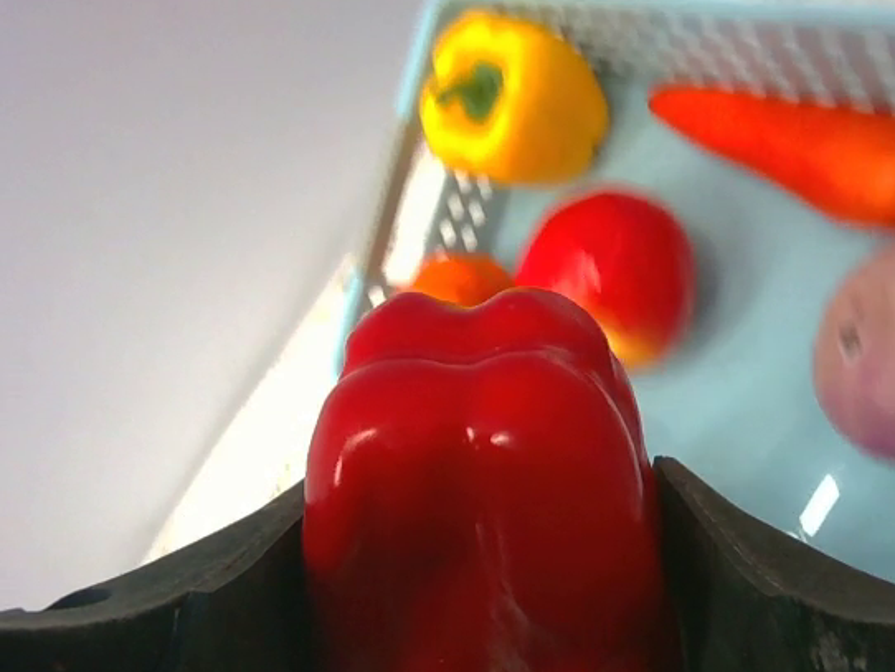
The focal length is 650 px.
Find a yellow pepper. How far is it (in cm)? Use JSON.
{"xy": [512, 104], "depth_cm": 27.6}
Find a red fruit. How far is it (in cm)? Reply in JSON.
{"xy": [611, 251], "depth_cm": 25.9}
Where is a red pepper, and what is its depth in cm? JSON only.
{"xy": [492, 616], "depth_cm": 9.6}
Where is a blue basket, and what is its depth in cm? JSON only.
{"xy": [732, 408], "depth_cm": 29.0}
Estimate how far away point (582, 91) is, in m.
0.294
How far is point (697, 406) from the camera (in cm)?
30.1
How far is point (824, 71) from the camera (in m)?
0.216
